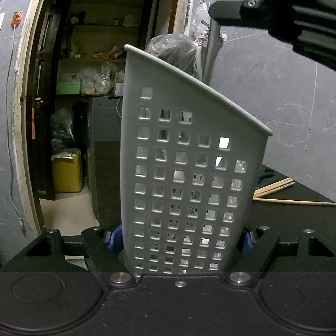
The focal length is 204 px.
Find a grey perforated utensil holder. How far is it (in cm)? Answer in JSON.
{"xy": [186, 159], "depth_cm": 9.1}
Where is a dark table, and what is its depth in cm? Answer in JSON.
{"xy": [314, 221], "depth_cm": 28.8}
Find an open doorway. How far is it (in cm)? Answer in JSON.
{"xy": [83, 105], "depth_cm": 173.9}
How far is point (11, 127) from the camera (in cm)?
64.1
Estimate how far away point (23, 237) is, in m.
0.82
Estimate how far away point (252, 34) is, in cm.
58.1
